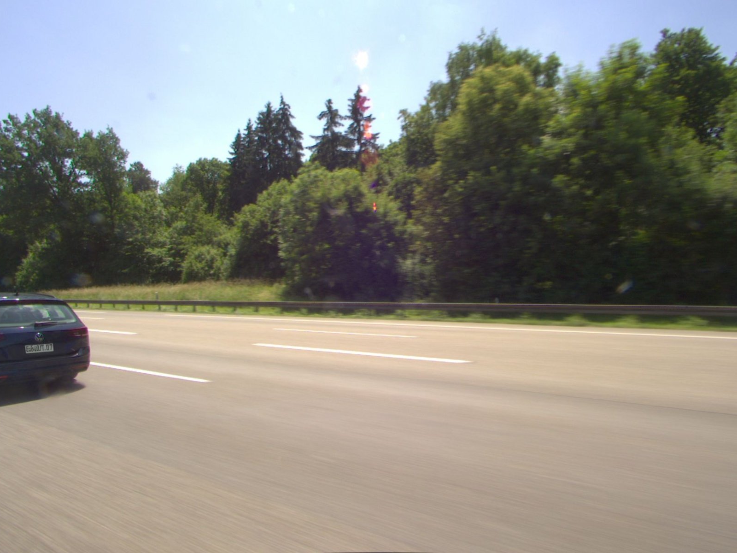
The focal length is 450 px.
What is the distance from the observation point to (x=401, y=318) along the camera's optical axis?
826 inches

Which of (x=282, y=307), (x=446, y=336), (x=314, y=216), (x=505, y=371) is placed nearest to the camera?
(x=505, y=371)

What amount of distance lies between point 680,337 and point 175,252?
183 ft

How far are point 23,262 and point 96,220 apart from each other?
27.8 m

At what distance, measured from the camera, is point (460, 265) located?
1011 inches

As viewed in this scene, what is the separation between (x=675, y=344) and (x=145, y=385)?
40.1 ft

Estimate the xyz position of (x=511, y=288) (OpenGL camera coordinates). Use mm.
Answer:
(7486, -625, -23467)

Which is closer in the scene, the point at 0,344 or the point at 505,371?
the point at 0,344

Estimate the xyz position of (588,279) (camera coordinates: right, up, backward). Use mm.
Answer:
(10246, -124, -20857)

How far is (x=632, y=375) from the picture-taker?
758 centimetres

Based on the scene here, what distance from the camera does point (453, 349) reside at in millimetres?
10980

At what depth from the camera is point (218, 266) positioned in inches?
1898

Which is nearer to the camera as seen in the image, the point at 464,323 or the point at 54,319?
the point at 54,319

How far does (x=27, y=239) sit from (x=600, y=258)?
8496 centimetres

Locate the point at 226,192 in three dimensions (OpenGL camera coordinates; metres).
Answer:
(-23.22, 13.12, -74.82)

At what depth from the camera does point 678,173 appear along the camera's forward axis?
1932 cm

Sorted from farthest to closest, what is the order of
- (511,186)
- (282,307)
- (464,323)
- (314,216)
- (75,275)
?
(75,275)
(314,216)
(282,307)
(511,186)
(464,323)

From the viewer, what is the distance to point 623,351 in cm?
1027

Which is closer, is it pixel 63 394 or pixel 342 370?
pixel 63 394

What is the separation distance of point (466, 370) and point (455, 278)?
16.9 metres

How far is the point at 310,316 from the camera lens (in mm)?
23583

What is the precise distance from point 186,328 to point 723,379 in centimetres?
1600

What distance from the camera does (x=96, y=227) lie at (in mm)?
56088
